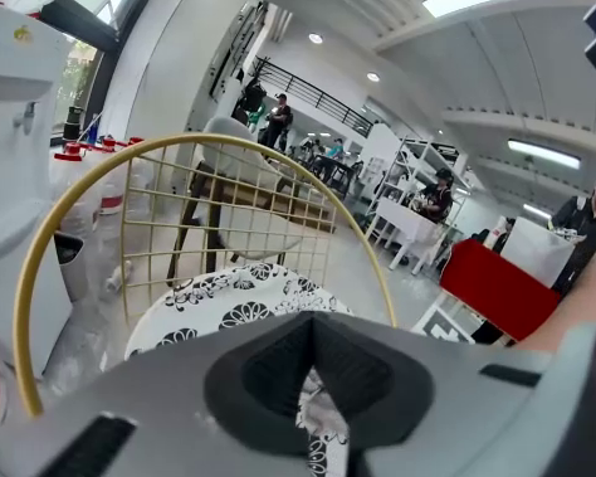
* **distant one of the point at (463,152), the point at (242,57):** the point at (463,152)
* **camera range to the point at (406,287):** 2.0m
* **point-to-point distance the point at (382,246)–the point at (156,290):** 3.1m
